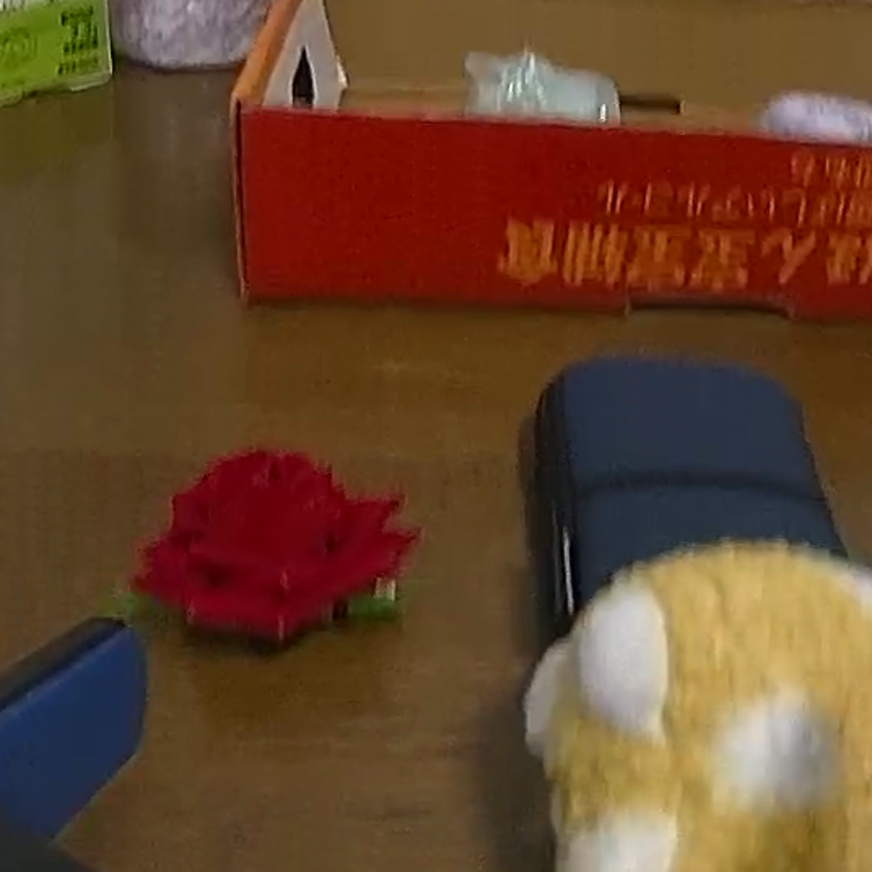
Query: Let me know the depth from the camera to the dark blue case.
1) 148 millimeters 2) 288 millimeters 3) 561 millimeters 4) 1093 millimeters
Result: 2) 288 millimeters
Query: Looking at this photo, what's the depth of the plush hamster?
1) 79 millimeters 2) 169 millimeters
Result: 2) 169 millimeters
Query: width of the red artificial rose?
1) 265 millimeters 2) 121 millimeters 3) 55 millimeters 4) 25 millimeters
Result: 3) 55 millimeters
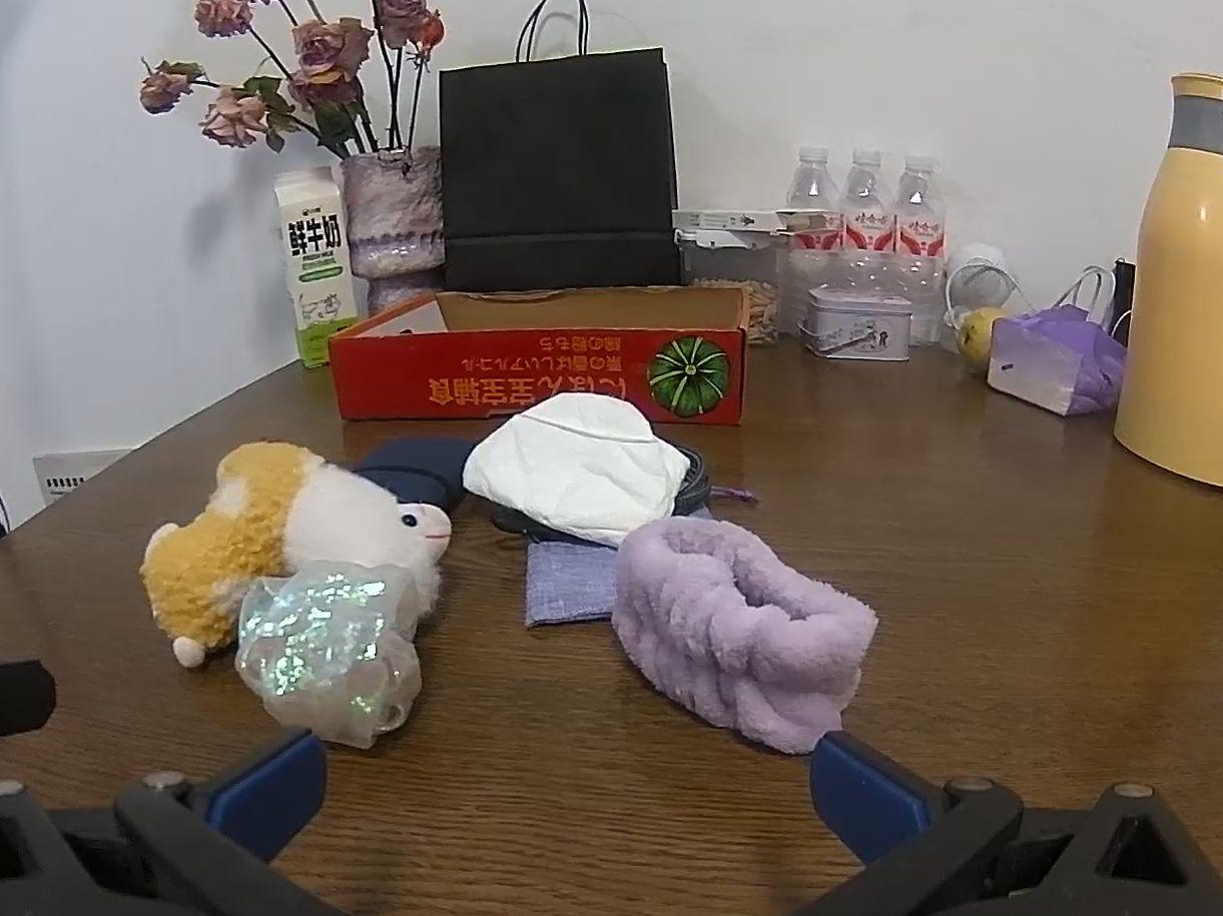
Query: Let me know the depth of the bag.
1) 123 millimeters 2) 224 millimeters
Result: 2) 224 millimeters
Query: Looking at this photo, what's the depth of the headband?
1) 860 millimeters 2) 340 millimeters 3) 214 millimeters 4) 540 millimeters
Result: 3) 214 millimeters
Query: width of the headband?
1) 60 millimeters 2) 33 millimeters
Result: 1) 60 millimeters
